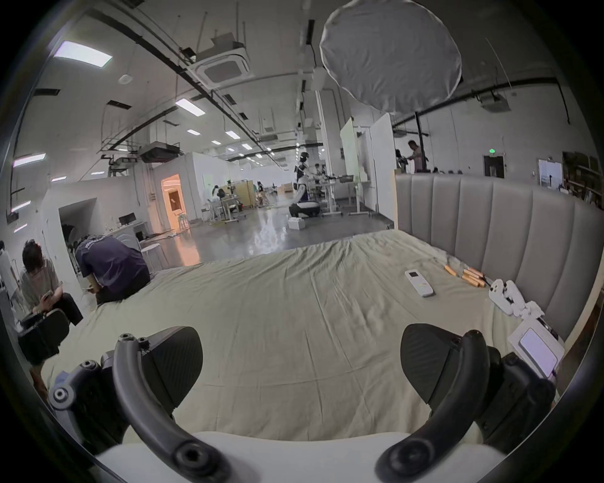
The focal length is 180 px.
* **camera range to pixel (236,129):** 6.3 m
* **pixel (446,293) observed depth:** 0.4 m
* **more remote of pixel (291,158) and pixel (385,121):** pixel (291,158)
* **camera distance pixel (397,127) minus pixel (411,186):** 6.7 m
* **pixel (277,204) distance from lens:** 6.6 m
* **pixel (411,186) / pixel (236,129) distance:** 7.8 m
